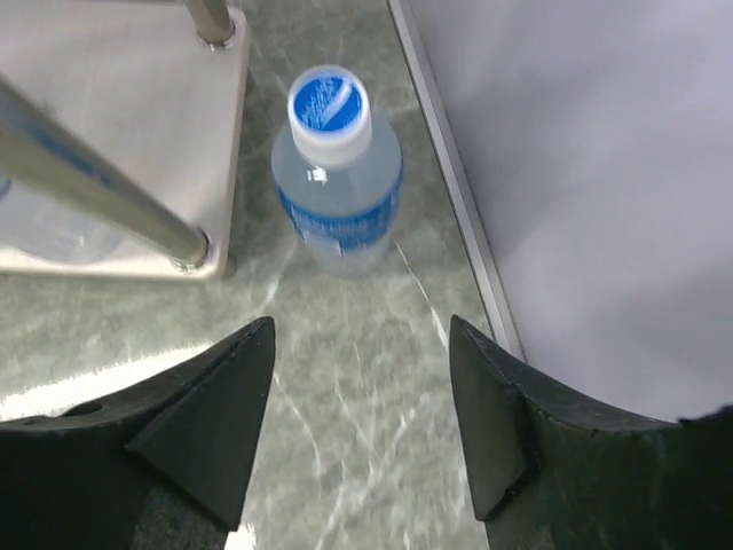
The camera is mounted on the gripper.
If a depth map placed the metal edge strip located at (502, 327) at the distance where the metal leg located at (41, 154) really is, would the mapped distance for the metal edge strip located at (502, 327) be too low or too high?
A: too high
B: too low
B

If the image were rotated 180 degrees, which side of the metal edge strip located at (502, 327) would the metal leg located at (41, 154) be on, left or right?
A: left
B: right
B

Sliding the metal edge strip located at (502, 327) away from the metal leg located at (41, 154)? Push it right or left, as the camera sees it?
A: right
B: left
A

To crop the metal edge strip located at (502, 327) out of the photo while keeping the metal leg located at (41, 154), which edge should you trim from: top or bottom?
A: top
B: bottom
B

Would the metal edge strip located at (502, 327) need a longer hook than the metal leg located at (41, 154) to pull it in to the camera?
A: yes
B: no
A

